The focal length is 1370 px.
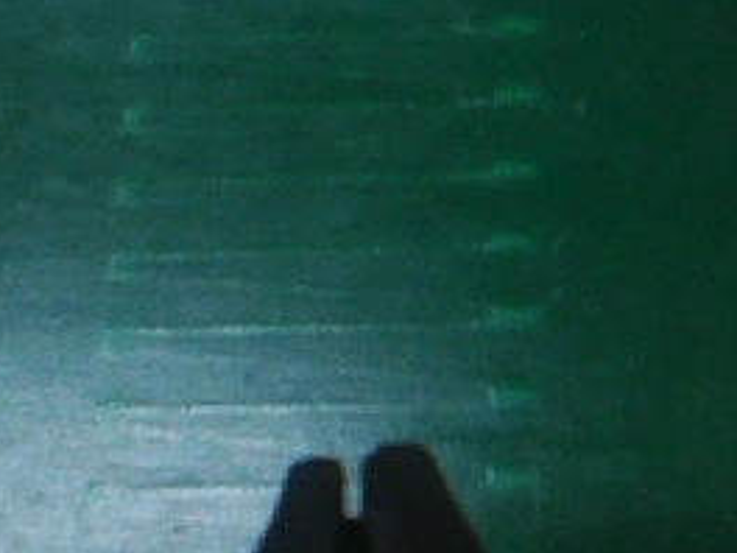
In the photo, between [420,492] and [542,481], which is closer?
[420,492]

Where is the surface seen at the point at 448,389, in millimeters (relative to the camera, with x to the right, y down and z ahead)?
(14, 20, 252)

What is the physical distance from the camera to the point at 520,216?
25.8cm

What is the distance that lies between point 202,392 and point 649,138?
0.096m

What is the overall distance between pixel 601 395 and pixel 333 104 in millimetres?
74

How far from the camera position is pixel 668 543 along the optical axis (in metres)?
0.246

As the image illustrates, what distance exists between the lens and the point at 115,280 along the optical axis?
25.8 cm

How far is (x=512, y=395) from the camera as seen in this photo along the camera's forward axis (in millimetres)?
252

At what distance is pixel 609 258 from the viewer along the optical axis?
256 mm

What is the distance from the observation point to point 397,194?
259 millimetres

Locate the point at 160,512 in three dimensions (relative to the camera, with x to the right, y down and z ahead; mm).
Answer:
(-37, 42, 249)

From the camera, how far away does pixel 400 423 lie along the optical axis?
0.251 meters

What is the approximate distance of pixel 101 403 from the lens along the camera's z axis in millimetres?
253

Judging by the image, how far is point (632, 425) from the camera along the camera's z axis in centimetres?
25.0

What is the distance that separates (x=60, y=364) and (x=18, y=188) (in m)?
0.035

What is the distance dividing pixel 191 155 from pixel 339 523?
0.170 m

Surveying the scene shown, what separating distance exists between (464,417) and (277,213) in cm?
5.1

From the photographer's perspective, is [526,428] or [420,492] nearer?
[420,492]

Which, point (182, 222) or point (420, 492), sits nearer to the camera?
point (420, 492)

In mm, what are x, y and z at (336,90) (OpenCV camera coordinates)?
(-6, -36, 263)

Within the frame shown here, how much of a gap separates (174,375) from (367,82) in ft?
0.218
